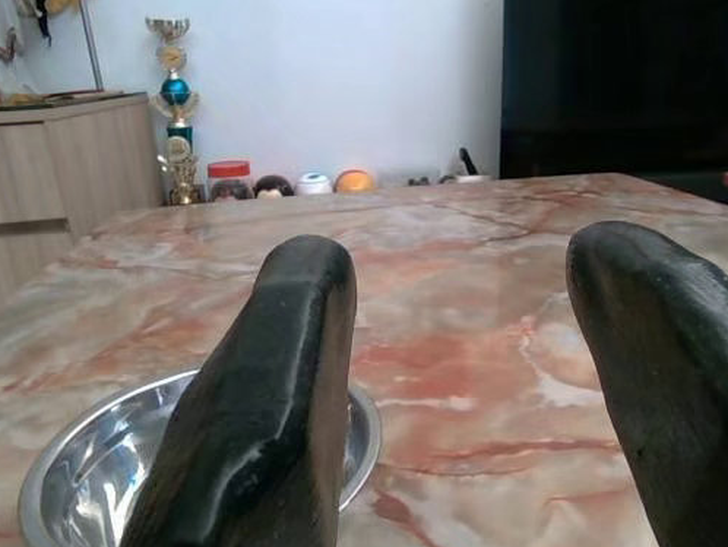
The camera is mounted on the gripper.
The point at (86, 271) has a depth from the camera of 66 centimetres.
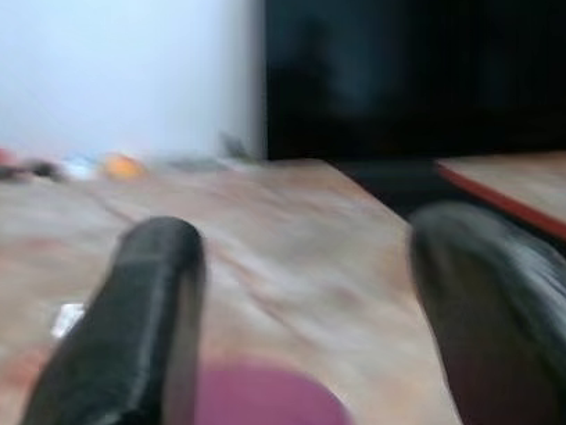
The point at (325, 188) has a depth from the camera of 82 centimetres.
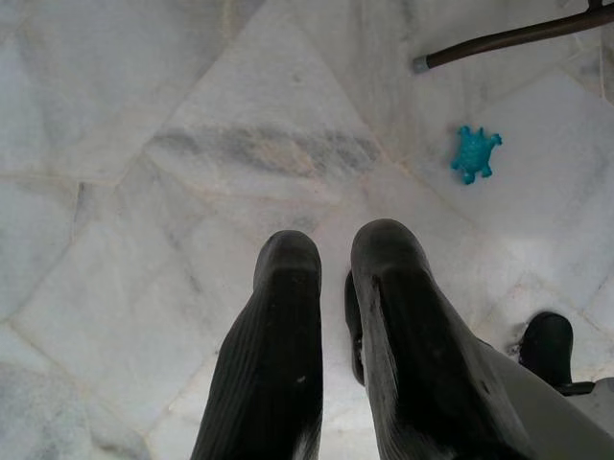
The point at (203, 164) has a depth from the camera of 66 centimetres.
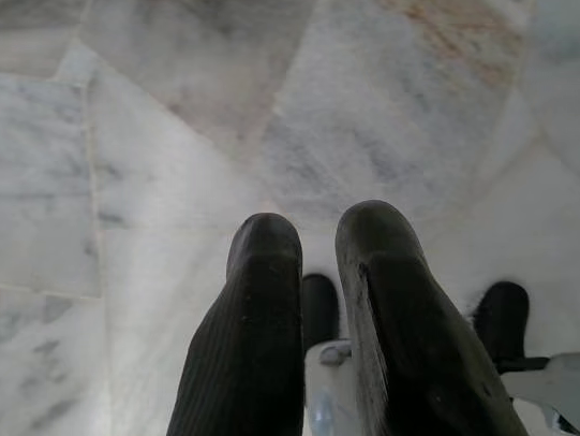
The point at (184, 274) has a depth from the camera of 64 centimetres.
